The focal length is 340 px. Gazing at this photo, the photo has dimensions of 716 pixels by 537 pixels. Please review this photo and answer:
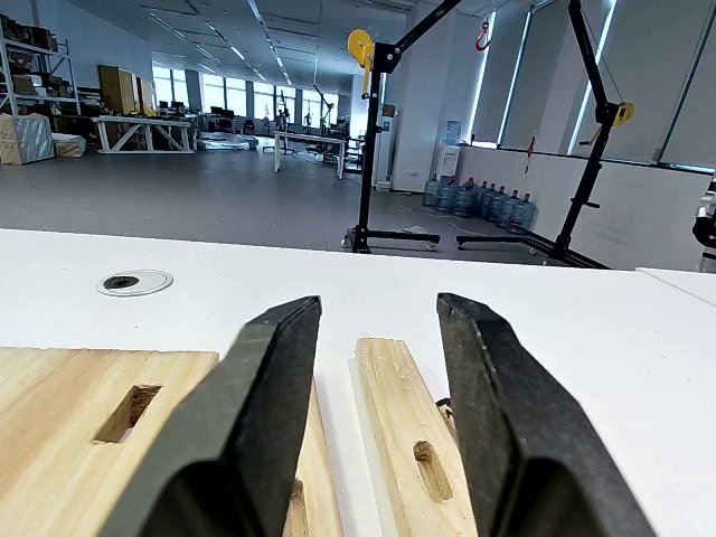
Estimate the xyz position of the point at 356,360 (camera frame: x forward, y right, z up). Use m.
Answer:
(0.238, -0.009, -0.053)

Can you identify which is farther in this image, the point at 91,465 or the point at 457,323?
the point at 91,465

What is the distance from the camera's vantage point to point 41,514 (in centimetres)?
11.1

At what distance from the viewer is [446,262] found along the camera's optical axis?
48.9 cm

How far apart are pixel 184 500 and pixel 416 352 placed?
233mm

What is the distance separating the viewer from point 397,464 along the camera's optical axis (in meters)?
0.158

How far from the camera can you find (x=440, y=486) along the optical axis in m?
0.155

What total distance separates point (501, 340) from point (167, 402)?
0.162 meters

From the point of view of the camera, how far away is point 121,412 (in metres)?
0.159

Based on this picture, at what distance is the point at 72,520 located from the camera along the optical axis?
0.110 metres

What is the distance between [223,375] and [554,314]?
38.9 cm

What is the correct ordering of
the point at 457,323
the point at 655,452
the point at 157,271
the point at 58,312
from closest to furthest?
the point at 457,323 < the point at 655,452 < the point at 58,312 < the point at 157,271

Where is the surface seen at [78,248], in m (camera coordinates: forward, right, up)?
(0.381, -0.325, 0.041)

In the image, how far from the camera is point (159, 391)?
0.169 meters

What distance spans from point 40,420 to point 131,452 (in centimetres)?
4.8

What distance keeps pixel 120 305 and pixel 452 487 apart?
293 mm

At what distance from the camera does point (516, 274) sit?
1.578 feet

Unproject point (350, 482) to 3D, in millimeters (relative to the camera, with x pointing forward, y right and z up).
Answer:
(167, -9, -97)

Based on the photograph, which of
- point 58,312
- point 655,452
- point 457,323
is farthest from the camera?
point 58,312

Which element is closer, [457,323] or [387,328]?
[457,323]

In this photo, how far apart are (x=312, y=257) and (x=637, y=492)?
0.372 m

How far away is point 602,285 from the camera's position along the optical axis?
48.1 centimetres

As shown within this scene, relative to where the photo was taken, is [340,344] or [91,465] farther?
[340,344]
